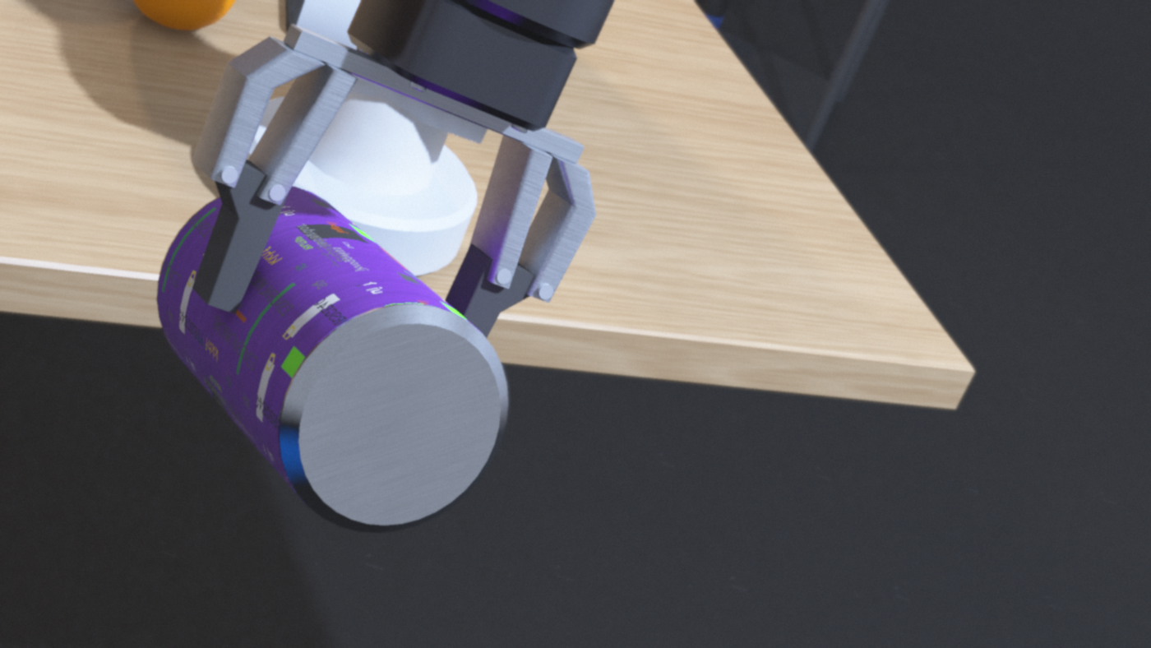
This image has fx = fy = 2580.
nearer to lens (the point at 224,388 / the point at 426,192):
The point at 224,388
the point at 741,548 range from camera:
236 cm
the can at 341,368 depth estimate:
68 cm
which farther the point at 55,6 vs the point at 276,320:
The point at 55,6
